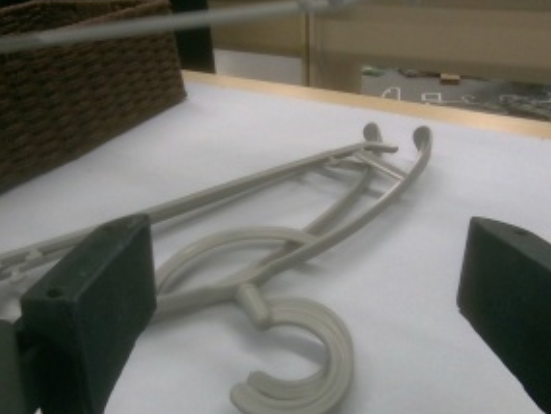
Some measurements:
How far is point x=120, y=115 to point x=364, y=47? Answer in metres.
1.268
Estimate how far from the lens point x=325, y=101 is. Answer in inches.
20.4
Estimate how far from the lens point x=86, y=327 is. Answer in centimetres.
6.7
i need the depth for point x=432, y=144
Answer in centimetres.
40.6
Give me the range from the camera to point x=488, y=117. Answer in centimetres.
50.0
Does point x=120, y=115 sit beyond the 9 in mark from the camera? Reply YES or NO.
YES
